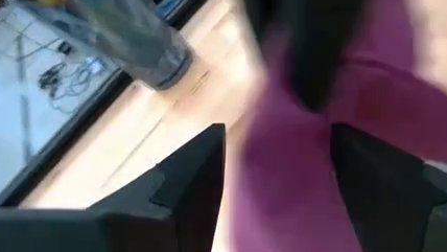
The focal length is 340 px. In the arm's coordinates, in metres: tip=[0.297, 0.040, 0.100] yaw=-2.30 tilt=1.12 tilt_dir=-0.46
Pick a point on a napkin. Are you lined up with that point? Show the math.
Napkin: pixel (277, 169)
Spot straight below the gripper: (279, 138)
Error right in the picture: about -0.005 m
Error up in the picture: about -0.007 m
Picture right, in the arm's axes = (cos(yaw), sin(yaw)) = (cos(-2.30), sin(-2.30)) = (-0.666, -0.746)
Picture up, in the arm's axes = (-sin(yaw), cos(yaw)) = (0.746, -0.666)
Move = error right * picture right + error up * picture up = -0.005 * (-0.666, -0.746) + (-0.007) * (0.746, -0.666) = (-0.002, 0.008) m
Goal = tip + move = (0.297, 0.040) + (-0.002, 0.008) = (0.295, 0.048) m
Length of the move = sqrt((-0.002)^2 + 0.008^2) = 0.008 m
Lined up (within 0.02 m)? 0.008 < 0.02, so yes
